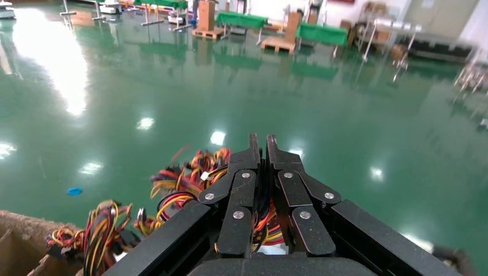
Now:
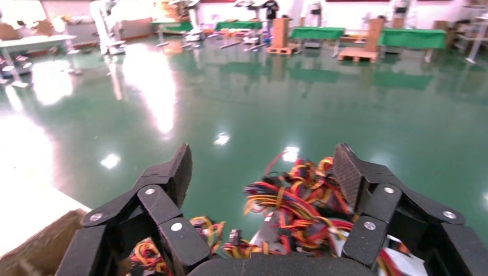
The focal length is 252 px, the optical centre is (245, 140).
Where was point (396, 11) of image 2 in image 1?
[311, 7]
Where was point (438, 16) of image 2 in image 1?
[343, 16]
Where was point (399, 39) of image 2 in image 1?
[313, 33]
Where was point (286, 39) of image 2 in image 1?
[212, 22]
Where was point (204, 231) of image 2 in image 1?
[111, 211]
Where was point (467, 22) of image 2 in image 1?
[364, 24]
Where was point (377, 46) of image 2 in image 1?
[295, 37]
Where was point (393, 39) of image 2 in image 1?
[308, 33]
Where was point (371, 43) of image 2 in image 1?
[290, 34]
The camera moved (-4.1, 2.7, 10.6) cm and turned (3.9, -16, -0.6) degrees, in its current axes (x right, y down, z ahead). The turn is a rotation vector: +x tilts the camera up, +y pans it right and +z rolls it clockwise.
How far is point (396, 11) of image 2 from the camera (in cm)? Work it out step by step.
Match in image 1: (311, 7)
Lens distortion: small
Corrected for the turn = (311, 7) rotated by (-3.9, 16, 0.6) degrees = (392, 15)
Shift in x = 392 - 396 = -4 px, too small to triangulate
Estimated depth: about 472.3 cm
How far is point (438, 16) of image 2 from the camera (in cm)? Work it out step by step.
Match in image 1: (343, 16)
Lens distortion: small
Corrected for the turn = (343, 16) rotated by (-3.9, 16, 0.6) degrees = (433, 20)
Shift in x = 433 - 438 = -5 px, too small to triangulate
Estimated depth: about 469.4 cm
